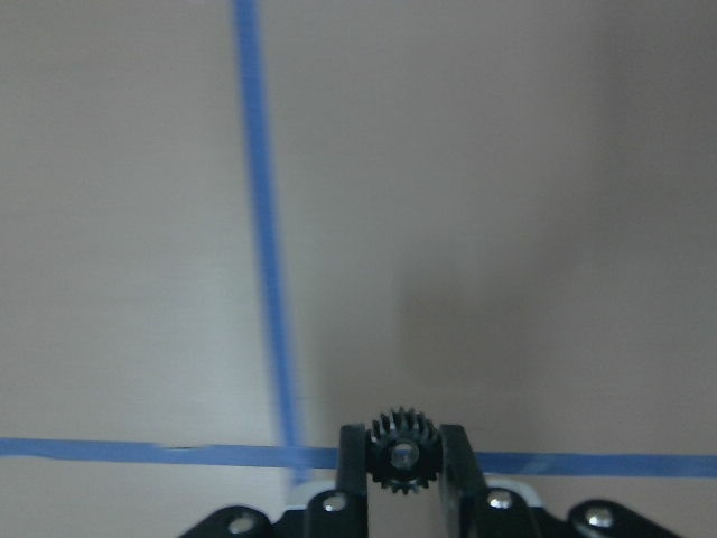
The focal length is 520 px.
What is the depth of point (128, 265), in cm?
23.4
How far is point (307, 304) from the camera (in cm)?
22.6
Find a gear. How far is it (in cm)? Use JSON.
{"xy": [401, 439], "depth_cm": 15.2}
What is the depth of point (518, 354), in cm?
21.7
